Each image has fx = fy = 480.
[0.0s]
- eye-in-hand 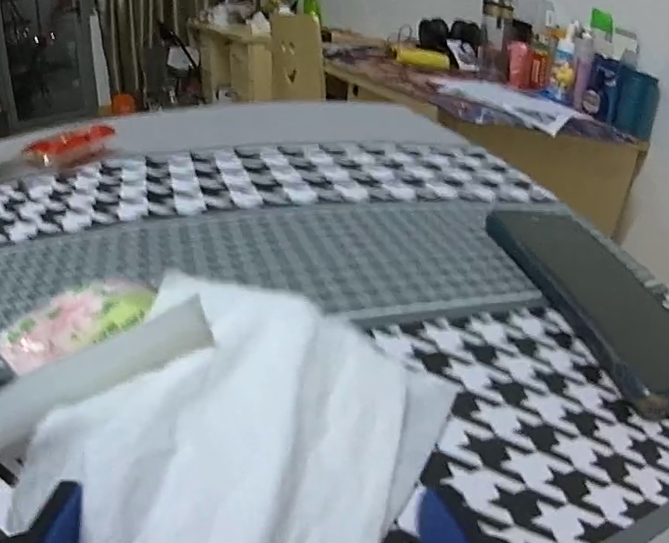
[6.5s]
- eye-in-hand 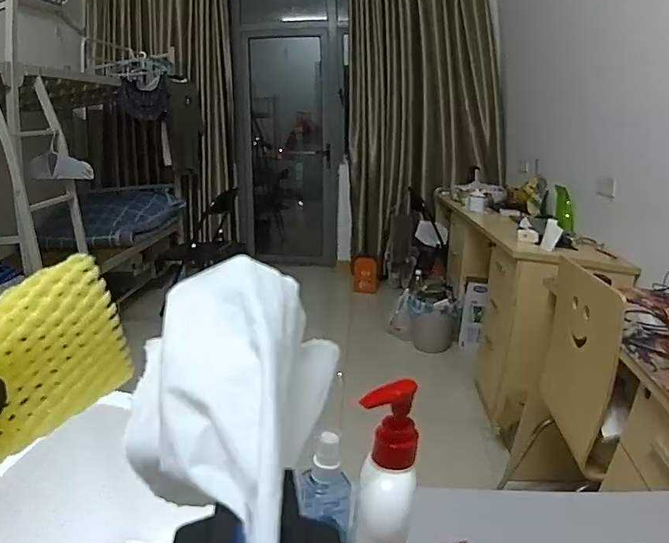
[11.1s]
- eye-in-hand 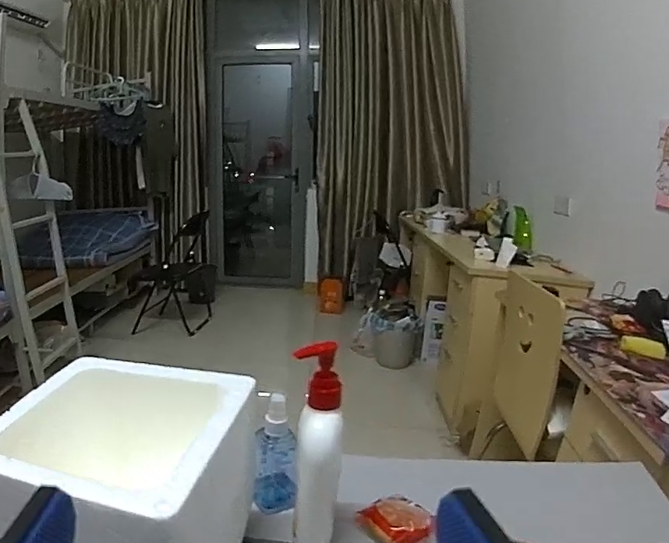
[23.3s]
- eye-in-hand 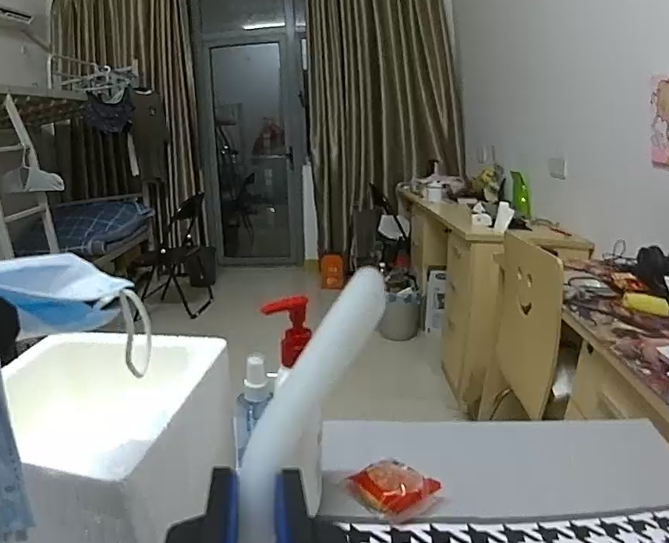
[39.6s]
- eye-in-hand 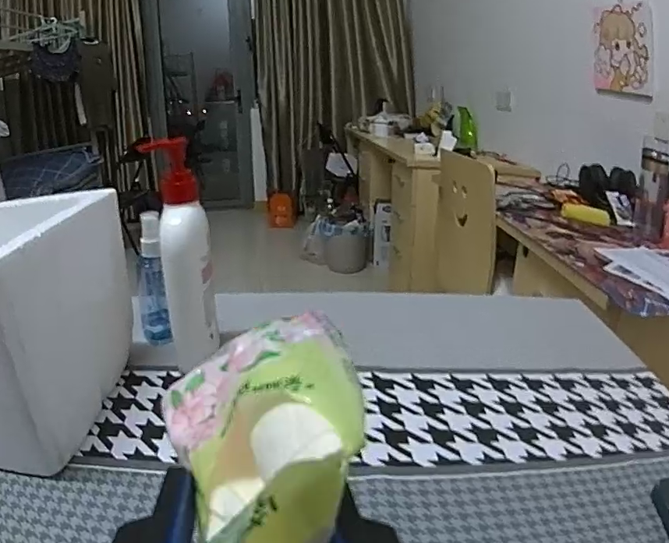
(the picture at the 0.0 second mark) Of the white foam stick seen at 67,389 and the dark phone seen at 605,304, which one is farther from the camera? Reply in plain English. For the dark phone seen at 605,304 versus the white foam stick seen at 67,389, the deeper object is the dark phone.
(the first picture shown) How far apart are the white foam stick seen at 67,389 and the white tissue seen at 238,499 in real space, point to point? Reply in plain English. From the white foam stick seen at 67,389 to the white tissue seen at 238,499 it is 5.9 centimetres.
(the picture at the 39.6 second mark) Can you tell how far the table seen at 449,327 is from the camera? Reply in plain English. By my estimate, the table seen at 449,327 is 49.6 centimetres from the camera.
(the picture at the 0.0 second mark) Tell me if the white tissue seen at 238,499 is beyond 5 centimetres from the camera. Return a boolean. True
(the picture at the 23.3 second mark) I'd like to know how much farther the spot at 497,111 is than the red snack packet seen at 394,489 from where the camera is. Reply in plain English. Behind the red snack packet seen at 394,489, at a greater camera distance, sits the spot at 497,111, by 246.6 centimetres.
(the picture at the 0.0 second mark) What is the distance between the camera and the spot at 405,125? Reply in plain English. By my estimate, the spot at 405,125 is 50.2 centimetres from the camera.
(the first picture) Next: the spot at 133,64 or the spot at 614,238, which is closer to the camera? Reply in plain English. The spot at 133,64 and the spot at 614,238 differ in depth, and the closer of them is the spot at 614,238.
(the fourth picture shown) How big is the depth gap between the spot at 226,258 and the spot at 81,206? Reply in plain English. The distance from the camera to the spot at 226,258 exceeds that to the spot at 81,206 by 72.4 centimetres.
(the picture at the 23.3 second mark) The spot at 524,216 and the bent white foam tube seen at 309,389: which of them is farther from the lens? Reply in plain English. When the spot at 524,216 and the bent white foam tube seen at 309,389 are compared by camera distance, the farther is the spot at 524,216.
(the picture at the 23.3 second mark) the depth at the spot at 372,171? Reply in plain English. The range from the camera to the spot at 372,171 is 375.7 centimetres.
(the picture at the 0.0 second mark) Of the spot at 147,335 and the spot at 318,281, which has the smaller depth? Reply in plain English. In the comparison between the spot at 147,335 and the spot at 318,281, the closer to the camera is the spot at 147,335.
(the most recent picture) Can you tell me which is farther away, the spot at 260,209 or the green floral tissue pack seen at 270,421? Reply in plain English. Of the spot at 260,209 and the green floral tissue pack seen at 270,421, the one sitting further away is the spot at 260,209.
